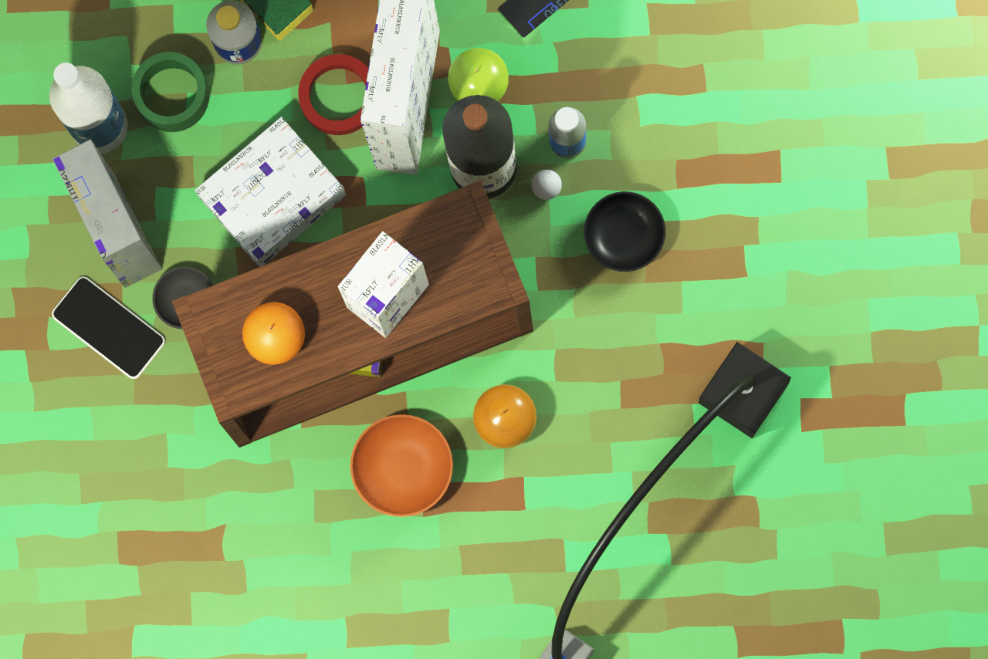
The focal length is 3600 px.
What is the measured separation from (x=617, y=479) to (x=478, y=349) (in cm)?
24.9

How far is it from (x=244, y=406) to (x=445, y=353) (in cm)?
34.8

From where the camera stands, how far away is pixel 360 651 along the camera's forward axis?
15.275ft

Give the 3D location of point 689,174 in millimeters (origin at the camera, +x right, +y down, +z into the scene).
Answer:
(258, -205, 4741)

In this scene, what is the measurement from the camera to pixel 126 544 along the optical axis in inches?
184.54

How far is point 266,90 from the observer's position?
15.672ft

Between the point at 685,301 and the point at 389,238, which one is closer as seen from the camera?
the point at 389,238

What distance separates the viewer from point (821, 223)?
15.503ft

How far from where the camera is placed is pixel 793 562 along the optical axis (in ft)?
15.277

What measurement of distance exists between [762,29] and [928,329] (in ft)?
1.495

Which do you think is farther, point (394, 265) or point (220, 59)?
point (220, 59)

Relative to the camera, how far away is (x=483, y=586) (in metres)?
4.664

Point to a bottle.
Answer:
[234,32]

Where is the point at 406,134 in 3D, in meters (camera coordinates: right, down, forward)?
(-0.110, -0.244, 4.500)

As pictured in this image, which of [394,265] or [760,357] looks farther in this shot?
[760,357]

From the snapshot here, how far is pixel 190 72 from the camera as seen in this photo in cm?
476.8

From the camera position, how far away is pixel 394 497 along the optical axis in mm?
4680

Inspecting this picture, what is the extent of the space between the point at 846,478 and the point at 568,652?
0.432 meters
